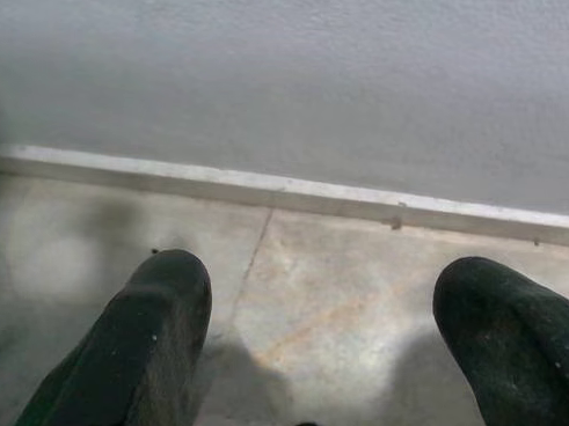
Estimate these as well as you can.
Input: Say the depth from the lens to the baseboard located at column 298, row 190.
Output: roughly 606 mm
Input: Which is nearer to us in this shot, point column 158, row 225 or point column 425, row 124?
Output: point column 425, row 124
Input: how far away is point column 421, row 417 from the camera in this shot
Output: roughly 603 mm
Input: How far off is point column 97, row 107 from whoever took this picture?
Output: roughly 464 mm
